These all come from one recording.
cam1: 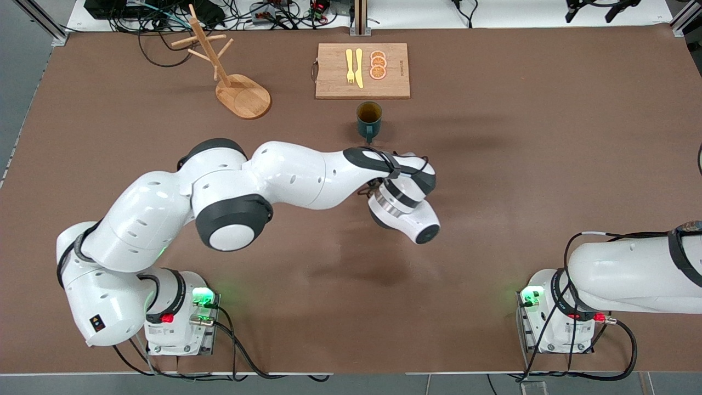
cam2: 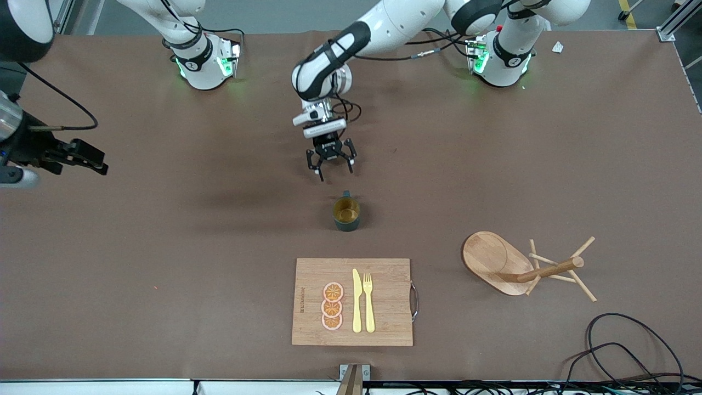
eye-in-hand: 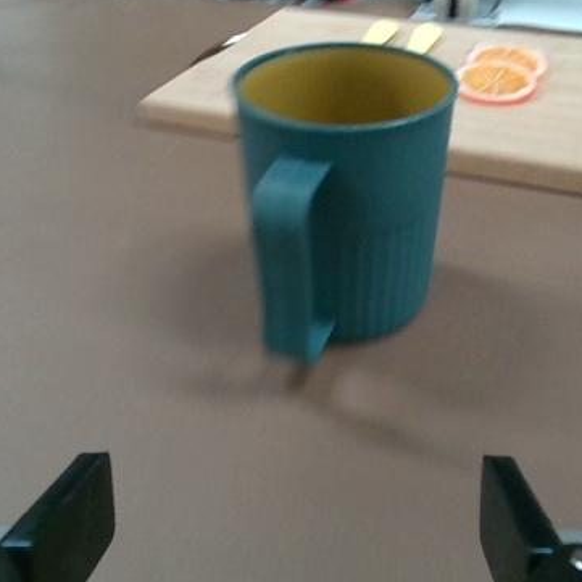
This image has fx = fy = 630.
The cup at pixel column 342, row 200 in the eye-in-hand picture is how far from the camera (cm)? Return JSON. {"estimate_cm": 20.9}
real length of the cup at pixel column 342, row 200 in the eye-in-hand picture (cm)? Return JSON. {"estimate_cm": 12.1}
